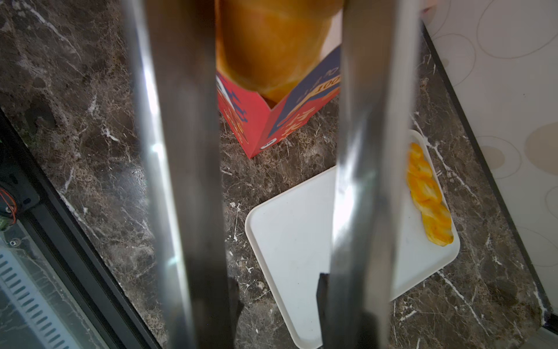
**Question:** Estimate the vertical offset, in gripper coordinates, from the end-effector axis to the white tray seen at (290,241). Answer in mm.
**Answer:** Go 175 millimetres down.

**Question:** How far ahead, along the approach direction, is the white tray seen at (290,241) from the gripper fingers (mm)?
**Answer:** 205 millimetres more.

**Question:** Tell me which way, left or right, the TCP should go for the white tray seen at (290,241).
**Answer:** That's right.

